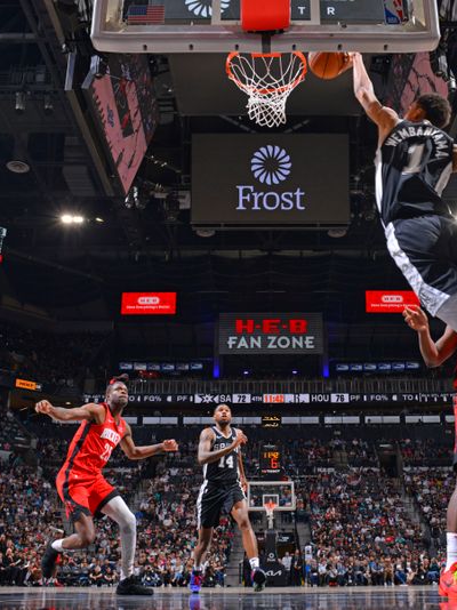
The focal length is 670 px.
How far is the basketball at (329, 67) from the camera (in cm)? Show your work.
Edge pixels: (308, 64), (351, 64)
True size ≈ 33.8 cm
Size in pixels = 351 - 308 = 43 px
Distance = focal length × true size / size in pixels = 670 × 33.8 / 43 = 526.7 cm
